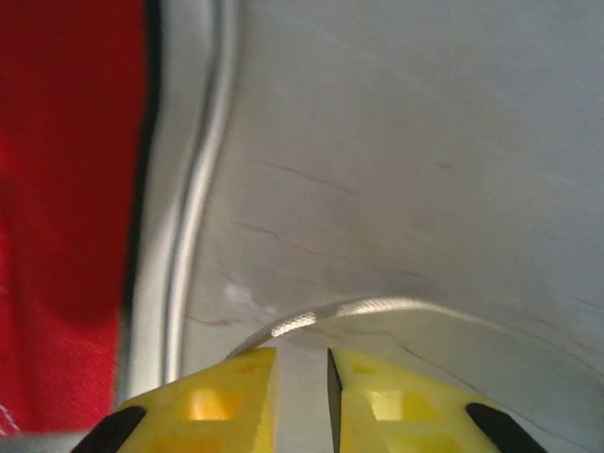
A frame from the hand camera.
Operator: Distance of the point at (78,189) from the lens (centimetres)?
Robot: 10.5
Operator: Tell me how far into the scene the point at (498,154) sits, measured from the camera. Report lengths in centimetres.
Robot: 7.5
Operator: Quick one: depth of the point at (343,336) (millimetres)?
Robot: 98
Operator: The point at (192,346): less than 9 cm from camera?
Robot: no
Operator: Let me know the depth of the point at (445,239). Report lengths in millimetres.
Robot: 83
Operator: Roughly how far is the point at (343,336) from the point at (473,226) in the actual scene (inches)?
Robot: 1.7
